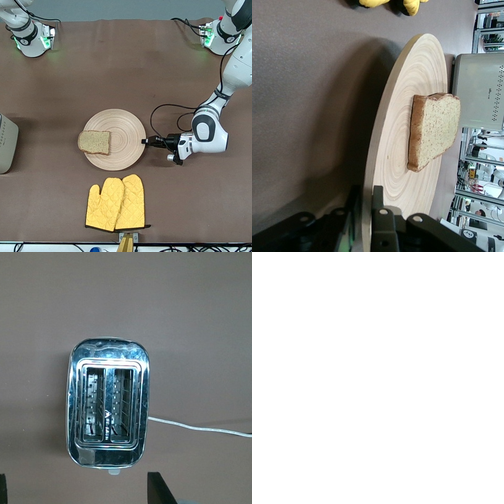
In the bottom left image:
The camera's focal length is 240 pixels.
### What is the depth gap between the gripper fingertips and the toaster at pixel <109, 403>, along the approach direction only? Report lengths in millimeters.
287 mm

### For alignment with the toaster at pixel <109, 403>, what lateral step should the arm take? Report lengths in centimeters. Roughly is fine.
Right: 4 cm

